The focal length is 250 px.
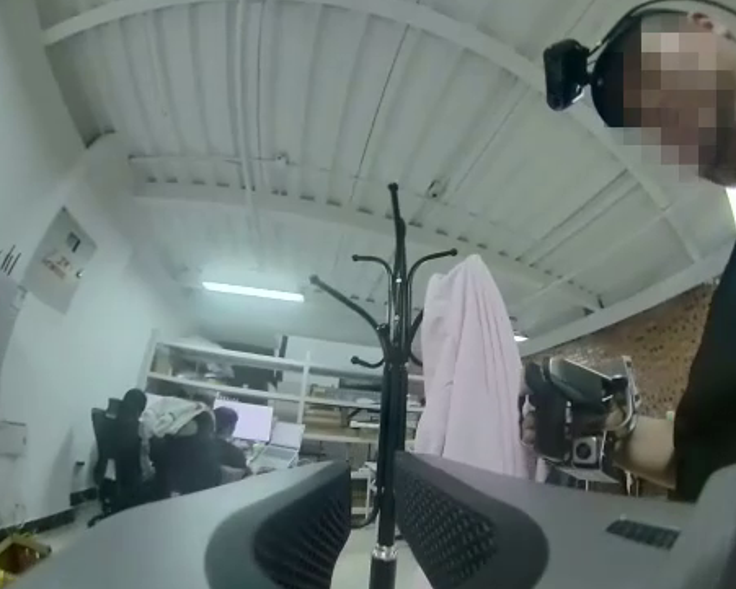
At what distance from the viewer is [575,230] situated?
1.848 meters

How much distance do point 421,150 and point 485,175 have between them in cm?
50.3

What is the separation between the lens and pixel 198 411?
3.458ft

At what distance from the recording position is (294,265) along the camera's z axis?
109.39 inches

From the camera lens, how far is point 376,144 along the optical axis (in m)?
1.567

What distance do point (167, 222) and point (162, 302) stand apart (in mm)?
1028

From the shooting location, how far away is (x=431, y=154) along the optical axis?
1587mm

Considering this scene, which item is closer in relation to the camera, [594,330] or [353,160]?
[353,160]

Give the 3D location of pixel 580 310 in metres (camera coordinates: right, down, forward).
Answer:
(2.989, 0.114, 2.830)

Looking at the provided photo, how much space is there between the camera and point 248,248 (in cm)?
252.7

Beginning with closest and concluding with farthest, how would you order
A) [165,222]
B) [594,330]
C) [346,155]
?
1. [346,155]
2. [165,222]
3. [594,330]

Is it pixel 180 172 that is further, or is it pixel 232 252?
pixel 232 252

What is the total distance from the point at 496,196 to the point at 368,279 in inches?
65.40

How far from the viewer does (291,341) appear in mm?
3720

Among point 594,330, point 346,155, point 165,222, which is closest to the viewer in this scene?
point 346,155

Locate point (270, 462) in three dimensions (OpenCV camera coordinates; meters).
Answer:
(-0.799, 1.310, 1.589)

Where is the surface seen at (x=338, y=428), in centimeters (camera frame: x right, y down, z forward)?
(-33.8, 148.6, 246.4)

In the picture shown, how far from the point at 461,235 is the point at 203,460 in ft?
8.478

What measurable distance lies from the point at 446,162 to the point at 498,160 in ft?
1.201

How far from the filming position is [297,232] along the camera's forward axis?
233.3 cm

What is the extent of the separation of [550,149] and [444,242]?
1129 millimetres

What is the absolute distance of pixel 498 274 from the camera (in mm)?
2342

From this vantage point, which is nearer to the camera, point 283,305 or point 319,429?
point 319,429
